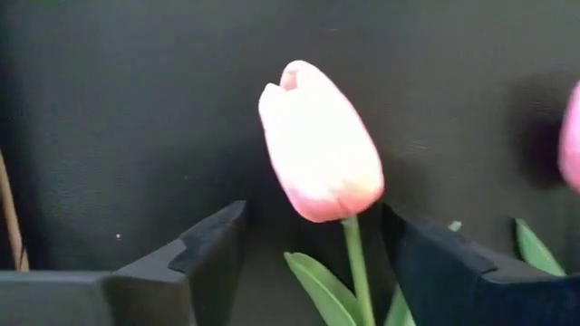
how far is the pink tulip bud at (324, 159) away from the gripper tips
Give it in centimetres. Around 4.2 cm, I'd say.
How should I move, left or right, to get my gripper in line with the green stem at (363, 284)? It's right for the green stem at (363, 284).
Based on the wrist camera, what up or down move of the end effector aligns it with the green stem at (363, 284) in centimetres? 2.0 cm down in the tool frame.
